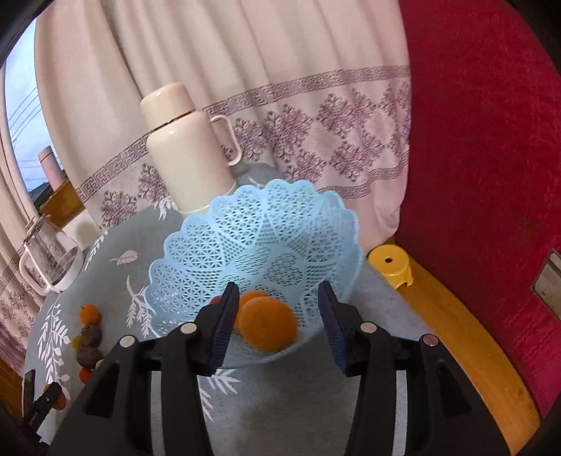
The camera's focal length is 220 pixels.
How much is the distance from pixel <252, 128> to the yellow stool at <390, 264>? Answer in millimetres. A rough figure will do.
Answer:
779
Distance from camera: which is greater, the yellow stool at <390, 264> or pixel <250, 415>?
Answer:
yellow stool at <390, 264>
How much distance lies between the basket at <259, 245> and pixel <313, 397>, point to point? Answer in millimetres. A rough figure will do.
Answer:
185
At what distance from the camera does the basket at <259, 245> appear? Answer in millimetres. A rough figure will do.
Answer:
266
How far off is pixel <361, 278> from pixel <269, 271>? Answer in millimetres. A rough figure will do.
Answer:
97
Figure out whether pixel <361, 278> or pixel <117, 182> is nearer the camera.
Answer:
pixel <361, 278>
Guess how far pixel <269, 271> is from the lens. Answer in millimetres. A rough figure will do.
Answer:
231
